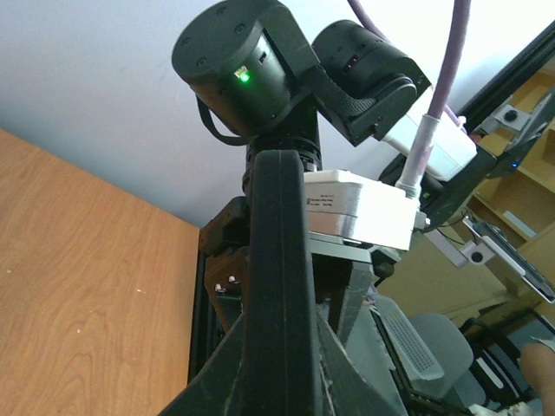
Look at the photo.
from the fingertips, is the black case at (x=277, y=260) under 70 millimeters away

Yes

